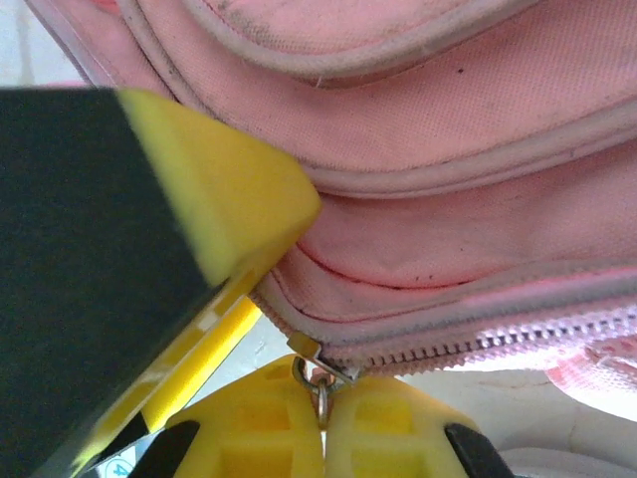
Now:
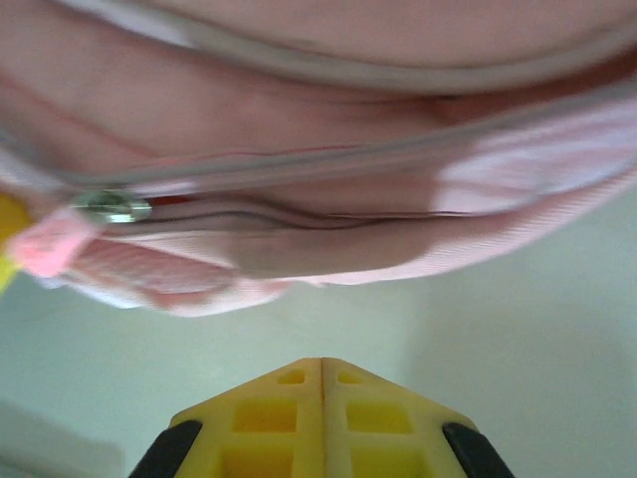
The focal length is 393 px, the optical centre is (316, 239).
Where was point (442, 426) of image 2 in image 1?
on the gripper
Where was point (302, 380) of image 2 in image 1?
on the gripper
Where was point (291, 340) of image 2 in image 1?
hidden
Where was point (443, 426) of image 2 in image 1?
on the gripper
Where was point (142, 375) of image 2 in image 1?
hidden
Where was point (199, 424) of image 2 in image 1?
on the gripper
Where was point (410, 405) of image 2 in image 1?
on the gripper
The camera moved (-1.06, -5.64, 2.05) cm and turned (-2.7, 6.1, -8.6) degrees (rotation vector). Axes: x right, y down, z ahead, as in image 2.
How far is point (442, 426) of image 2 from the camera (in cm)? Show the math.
In image 1: it moves with the camera, so can't triangulate
Depth ~ 6.2 cm
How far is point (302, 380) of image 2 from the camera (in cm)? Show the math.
In image 1: it moves with the camera, so can't triangulate
Depth ~ 8.0 cm
